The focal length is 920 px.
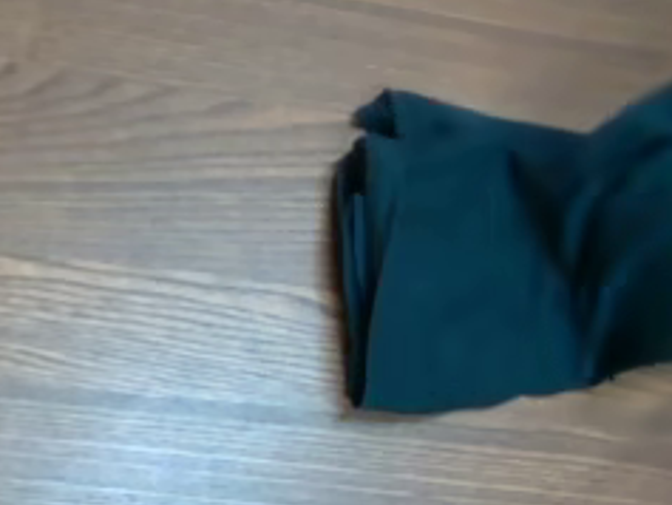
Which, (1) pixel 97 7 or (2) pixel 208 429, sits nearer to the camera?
(2) pixel 208 429

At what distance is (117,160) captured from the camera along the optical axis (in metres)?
0.53

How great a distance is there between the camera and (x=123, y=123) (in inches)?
21.39

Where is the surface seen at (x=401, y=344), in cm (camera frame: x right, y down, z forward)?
(3.6, 5.3, 53.3)

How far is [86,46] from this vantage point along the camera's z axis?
1.817 feet

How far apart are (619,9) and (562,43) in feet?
0.21

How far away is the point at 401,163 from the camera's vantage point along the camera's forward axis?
55.8 cm

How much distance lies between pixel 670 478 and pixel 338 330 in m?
0.23

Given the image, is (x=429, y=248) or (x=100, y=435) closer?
(x=100, y=435)

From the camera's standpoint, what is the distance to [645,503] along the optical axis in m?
0.57

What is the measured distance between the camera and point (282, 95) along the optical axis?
1.925 ft

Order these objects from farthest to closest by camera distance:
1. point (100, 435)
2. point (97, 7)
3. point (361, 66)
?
point (361, 66)
point (97, 7)
point (100, 435)

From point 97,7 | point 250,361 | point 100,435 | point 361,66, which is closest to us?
point 100,435

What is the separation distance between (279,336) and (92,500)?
0.14 m

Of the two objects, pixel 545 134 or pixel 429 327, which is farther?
pixel 545 134

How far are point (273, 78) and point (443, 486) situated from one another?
0.27 metres

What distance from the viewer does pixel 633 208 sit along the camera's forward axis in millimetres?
555

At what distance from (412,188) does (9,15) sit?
26.5cm

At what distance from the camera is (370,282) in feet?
1.76

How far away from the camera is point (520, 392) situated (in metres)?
0.56

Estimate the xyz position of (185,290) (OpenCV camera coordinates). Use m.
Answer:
(-0.086, 0.022, 0.520)

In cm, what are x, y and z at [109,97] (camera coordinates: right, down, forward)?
(-13.7, -9.3, 54.7)

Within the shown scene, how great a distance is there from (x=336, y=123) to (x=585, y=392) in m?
0.23
